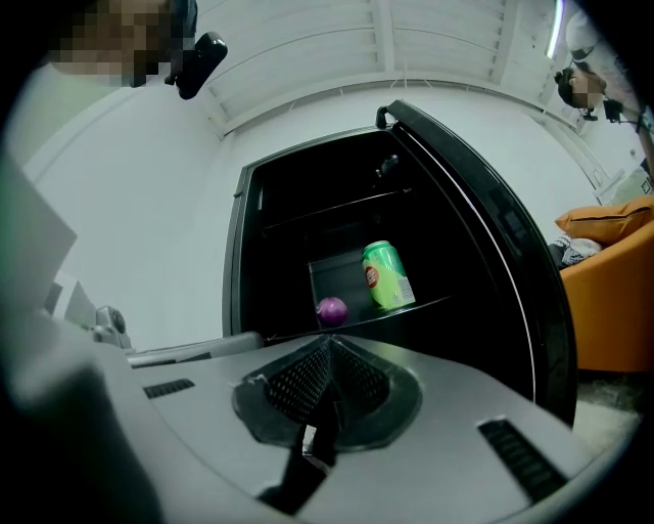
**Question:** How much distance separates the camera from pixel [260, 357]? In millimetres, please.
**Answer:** Pixel [260, 357] sits about 67 millimetres away.

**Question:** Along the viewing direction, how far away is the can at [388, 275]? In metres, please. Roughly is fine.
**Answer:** About 0.22 metres.

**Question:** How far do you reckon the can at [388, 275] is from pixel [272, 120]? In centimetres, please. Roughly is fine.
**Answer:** 200 centimetres

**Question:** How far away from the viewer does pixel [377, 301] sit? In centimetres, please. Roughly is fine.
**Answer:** It's 23 centimetres away.

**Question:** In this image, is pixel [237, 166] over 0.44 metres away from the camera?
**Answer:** yes

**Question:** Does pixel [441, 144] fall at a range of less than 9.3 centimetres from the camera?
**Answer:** no

